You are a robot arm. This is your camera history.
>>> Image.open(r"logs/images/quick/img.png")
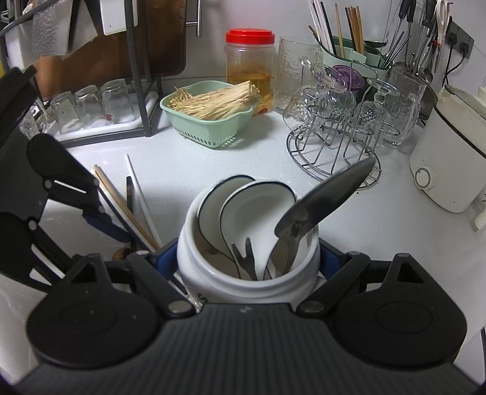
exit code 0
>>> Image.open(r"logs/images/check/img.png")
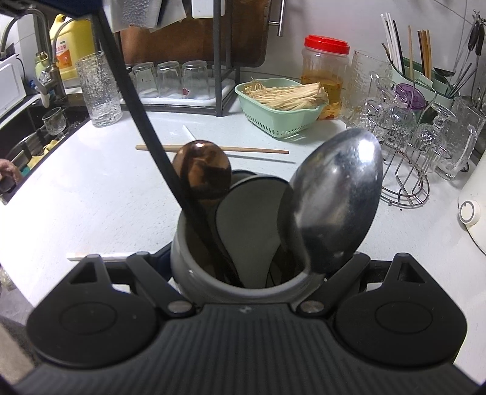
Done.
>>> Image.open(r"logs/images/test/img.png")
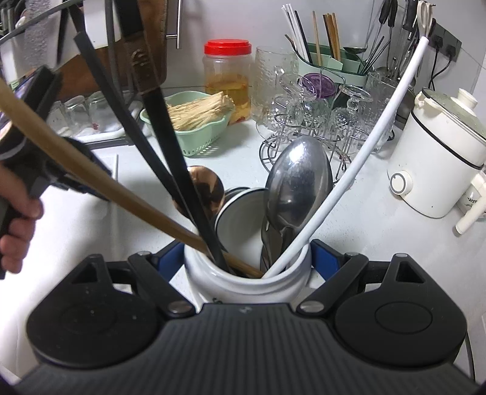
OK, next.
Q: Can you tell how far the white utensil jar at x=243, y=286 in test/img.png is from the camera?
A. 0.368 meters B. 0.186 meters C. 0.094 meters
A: C. 0.094 meters
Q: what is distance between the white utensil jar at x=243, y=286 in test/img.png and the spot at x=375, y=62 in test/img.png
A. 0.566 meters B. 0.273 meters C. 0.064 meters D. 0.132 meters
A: A. 0.566 meters
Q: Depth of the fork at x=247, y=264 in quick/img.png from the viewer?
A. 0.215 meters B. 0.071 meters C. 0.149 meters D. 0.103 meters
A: D. 0.103 meters
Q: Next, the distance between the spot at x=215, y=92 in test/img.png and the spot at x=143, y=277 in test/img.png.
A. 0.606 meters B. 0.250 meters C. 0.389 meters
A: C. 0.389 meters
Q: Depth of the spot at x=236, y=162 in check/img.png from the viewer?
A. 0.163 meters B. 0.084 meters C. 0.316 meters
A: C. 0.316 meters
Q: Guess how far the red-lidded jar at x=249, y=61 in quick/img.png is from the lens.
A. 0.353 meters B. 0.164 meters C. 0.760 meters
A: A. 0.353 meters
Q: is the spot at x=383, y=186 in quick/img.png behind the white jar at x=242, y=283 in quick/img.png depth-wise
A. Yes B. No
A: A. Yes
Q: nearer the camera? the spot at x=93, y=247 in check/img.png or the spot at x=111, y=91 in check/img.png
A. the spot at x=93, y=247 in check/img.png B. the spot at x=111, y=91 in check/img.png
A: A. the spot at x=93, y=247 in check/img.png
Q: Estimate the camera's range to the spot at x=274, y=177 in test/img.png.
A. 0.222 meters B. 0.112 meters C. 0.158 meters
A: B. 0.112 meters
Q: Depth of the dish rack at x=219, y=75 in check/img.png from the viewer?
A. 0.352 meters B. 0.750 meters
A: A. 0.352 meters
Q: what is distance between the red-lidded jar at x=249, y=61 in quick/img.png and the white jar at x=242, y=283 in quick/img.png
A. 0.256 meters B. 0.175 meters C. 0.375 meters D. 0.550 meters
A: C. 0.375 meters
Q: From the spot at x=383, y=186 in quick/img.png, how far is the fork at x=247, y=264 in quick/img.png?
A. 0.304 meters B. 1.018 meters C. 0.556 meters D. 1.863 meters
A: A. 0.304 meters
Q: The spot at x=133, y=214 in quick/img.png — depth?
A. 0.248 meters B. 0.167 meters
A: A. 0.248 meters
